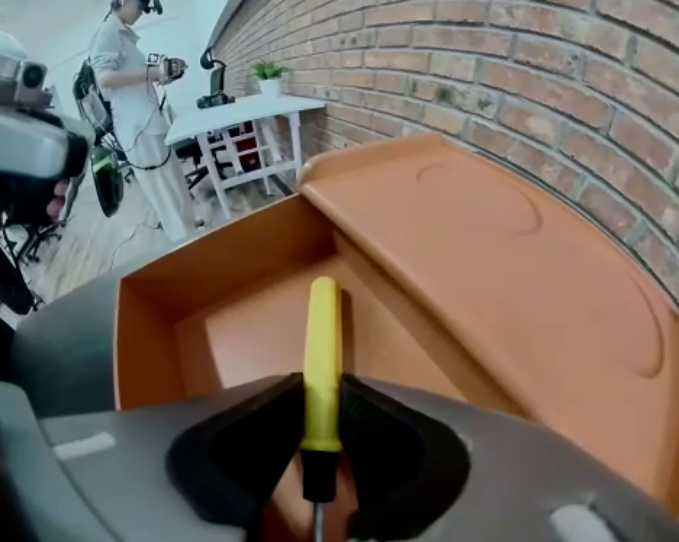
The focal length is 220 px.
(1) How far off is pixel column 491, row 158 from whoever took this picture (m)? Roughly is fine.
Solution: 0.35
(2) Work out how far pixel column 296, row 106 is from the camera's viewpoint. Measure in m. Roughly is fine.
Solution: 0.68
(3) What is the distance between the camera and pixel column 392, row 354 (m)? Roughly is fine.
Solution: 0.12
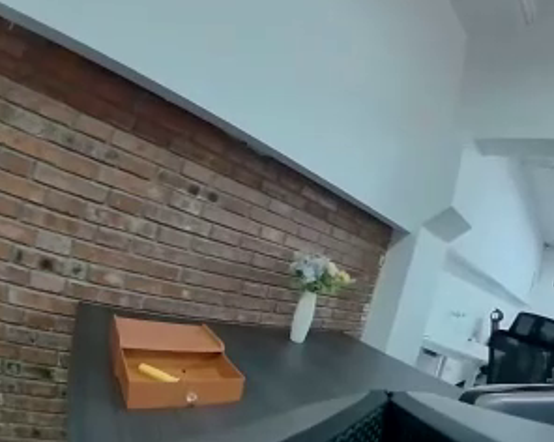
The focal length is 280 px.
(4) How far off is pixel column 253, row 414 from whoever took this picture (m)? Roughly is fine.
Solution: 0.53
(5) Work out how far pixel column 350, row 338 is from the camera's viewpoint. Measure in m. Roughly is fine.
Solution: 1.36
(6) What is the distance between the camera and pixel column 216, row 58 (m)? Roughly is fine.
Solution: 0.88
